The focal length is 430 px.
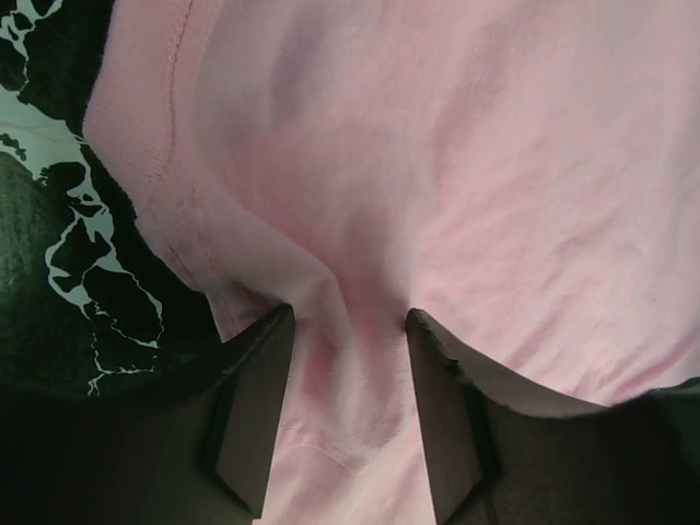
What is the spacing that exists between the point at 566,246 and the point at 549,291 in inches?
1.00

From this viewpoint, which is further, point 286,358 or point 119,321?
point 286,358

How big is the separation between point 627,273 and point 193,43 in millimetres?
277

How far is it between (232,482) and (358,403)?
97 millimetres

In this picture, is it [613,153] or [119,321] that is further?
[613,153]

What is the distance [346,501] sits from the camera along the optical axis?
194 millimetres

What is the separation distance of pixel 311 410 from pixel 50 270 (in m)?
0.10

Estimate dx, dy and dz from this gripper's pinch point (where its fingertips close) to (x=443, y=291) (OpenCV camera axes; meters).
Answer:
(0.042, -0.008, 0.039)

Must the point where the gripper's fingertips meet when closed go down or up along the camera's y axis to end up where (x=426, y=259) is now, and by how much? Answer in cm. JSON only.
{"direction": "up", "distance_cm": 2.2}

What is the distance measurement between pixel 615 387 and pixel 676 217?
0.421ft

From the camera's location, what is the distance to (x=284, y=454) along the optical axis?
17.1 cm

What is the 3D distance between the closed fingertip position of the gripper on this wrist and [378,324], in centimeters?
2.6

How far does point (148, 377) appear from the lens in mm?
133

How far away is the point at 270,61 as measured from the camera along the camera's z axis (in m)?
0.12

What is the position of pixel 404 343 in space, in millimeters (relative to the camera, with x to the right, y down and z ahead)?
(22, 33, 182)

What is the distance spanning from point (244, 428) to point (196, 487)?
27 millimetres

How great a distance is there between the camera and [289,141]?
0.436 ft

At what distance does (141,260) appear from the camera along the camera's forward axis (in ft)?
0.40

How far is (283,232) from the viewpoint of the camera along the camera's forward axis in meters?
0.14

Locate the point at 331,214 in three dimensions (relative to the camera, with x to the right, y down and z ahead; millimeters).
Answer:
(-7, -18, 149)

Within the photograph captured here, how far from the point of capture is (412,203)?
0.16 metres

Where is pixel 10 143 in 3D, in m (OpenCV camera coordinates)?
(-0.080, -0.029, 0.099)

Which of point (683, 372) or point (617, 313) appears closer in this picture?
point (617, 313)

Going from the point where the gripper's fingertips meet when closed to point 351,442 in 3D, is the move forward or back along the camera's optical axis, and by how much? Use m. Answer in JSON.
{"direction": "forward", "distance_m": 0.031}

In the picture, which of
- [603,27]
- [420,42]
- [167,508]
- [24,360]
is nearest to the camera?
[167,508]

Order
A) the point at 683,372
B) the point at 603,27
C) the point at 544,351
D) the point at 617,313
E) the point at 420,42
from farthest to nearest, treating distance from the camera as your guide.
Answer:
the point at 683,372 → the point at 617,313 → the point at 544,351 → the point at 603,27 → the point at 420,42

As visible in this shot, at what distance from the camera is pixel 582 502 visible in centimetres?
4.5
